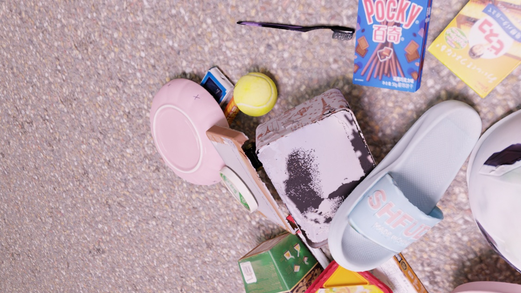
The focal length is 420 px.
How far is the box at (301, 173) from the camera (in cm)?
59.4
